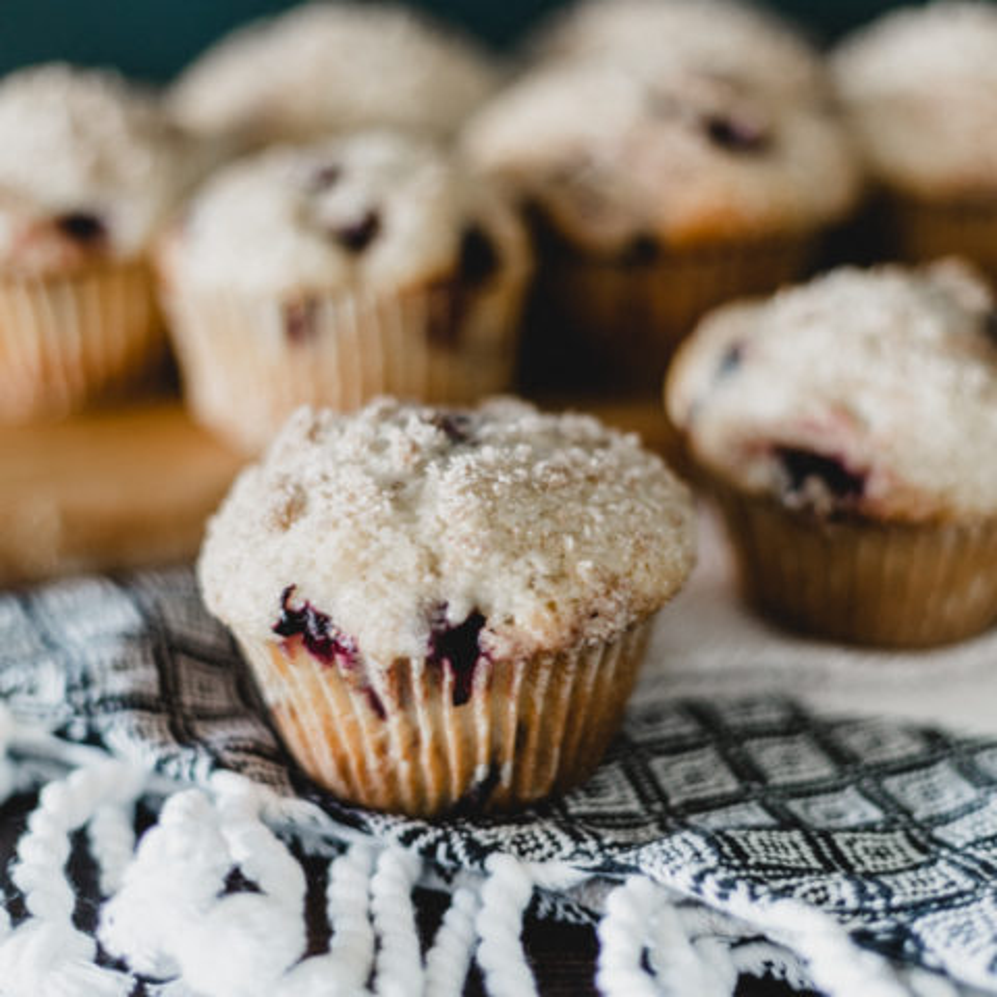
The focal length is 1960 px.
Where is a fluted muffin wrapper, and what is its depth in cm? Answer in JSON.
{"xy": [441, 734], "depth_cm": 30.6}
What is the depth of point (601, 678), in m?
0.313
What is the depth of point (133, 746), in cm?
31.2
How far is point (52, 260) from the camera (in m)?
0.405
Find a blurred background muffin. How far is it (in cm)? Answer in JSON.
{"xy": [655, 202], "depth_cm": 41.0}
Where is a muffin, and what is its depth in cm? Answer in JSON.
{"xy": [445, 595], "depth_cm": 29.3}
